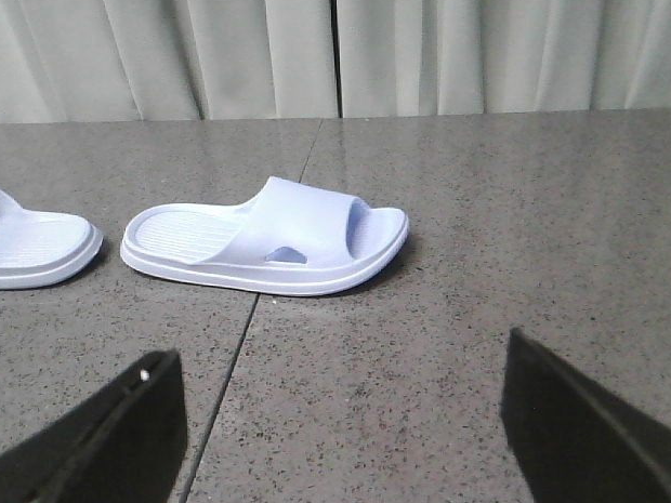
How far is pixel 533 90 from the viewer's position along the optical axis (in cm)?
69.7

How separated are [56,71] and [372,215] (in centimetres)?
55.8

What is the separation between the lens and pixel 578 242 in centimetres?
44.2

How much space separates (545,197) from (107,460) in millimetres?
495

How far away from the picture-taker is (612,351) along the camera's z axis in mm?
340

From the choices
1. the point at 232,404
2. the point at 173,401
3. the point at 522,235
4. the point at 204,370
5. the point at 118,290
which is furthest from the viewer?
the point at 522,235

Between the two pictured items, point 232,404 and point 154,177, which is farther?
point 154,177

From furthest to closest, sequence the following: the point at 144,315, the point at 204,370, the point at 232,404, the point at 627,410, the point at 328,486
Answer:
the point at 144,315, the point at 204,370, the point at 232,404, the point at 328,486, the point at 627,410

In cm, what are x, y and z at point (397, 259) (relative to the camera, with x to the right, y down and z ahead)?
(5.1, 0.6, 44.1)

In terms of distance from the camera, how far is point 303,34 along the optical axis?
68.3 cm

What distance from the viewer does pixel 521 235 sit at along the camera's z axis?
0.457 m

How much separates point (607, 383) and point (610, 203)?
0.229 meters

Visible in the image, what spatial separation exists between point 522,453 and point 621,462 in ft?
0.121

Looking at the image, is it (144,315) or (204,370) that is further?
(144,315)

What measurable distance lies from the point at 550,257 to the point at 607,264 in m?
0.041

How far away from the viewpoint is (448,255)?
0.438 metres

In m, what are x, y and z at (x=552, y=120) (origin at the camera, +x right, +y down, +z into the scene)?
(0.272, -0.164, 0.672)

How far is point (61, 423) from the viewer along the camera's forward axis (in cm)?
8.5

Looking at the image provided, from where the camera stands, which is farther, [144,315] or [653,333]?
[144,315]

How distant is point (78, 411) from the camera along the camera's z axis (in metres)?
0.088

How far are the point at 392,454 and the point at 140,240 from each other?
27.0cm

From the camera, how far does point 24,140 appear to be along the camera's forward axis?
28.89 inches

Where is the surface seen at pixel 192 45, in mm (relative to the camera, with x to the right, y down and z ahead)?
(-194, -279, 719)
